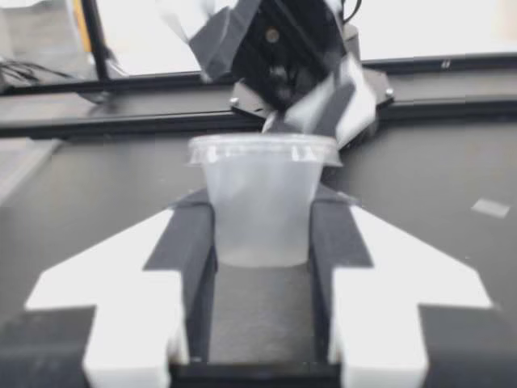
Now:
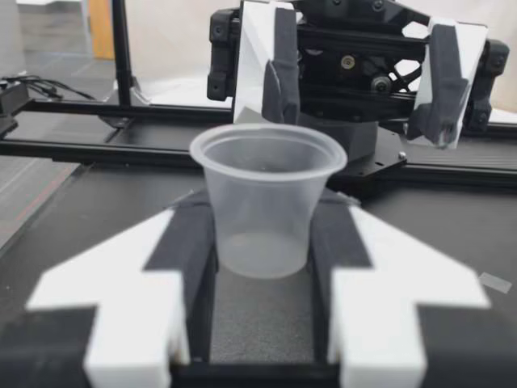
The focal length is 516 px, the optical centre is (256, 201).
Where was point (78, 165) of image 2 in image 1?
[56, 140]
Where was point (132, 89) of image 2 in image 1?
[108, 61]
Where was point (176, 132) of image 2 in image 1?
[157, 100]
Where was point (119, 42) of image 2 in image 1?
[88, 13]
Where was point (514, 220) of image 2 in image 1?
[512, 145]
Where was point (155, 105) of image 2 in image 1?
[135, 76]
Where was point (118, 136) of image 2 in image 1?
[99, 110]
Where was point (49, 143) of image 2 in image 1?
[26, 123]
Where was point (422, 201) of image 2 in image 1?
[413, 138]
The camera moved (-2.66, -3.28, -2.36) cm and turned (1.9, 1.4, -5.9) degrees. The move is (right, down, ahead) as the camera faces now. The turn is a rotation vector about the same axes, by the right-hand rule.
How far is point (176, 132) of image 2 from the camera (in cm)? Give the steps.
Same point in image 1: (157, 100)
Lens distortion: small
Corrected for the turn = (157, 100) rotated by (-1.9, -1.4, 5.9) degrees = (155, 107)
Shift in y = 107 - 132 = -25 px
Pixels from centre = 107 - 201 = -94 px
Depth = (focal length · move down - pixels from centre · move ahead) / shift = (516 · (-3.28) - (-94) · (-2.36)) / (-25) = (-1692.48 - 221.84) / (-25) = -1914.32 / (-25) = 76.6 cm
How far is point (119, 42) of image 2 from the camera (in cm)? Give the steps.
Same point in image 1: (88, 13)
Lens distortion: small
Corrected for the turn = (88, 13) rotated by (-1.9, -1.4, 5.9) degrees = (95, 14)
Shift in y = 14 - 42 = -28 px
Pixels from centre = 14 - 201 = -187 px
Depth = (focal length · move down - pixels from centre · move ahead) / shift = (516 · (-3.28) - (-187) · (-2.36)) / (-28) = (-1692.48 - 441.32) / (-28) = -2133.8 / (-28) = 76.2 cm
